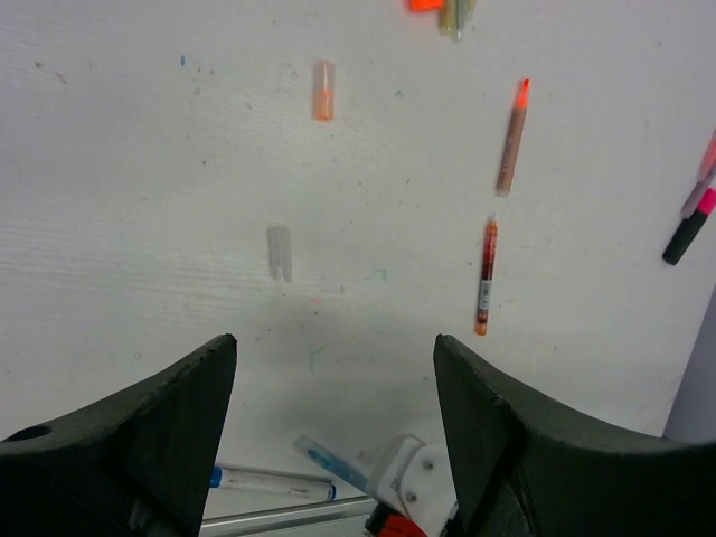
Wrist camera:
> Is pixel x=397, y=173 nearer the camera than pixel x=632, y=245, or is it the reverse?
Pretty sure it's pixel x=397, y=173.
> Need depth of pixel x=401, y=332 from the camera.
About 15.9 inches from the camera.
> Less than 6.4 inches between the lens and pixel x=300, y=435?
No
